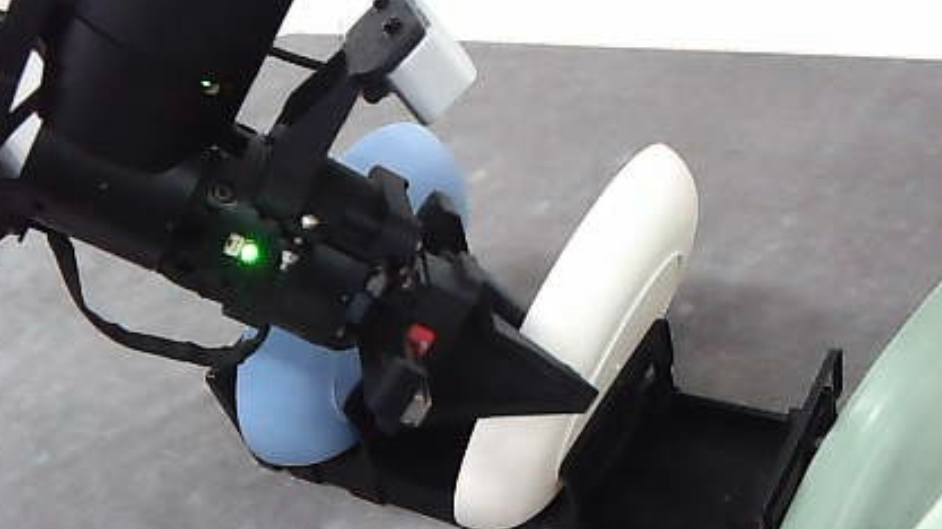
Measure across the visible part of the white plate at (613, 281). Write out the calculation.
Actual size ≈ 18.0 cm
Edges: (470, 527), (681, 164)
Apparent size = √((681 - 470)² + (527 - 164)²) = 420 px
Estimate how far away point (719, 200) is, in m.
0.693
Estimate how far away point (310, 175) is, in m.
0.330
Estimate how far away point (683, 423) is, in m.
0.553
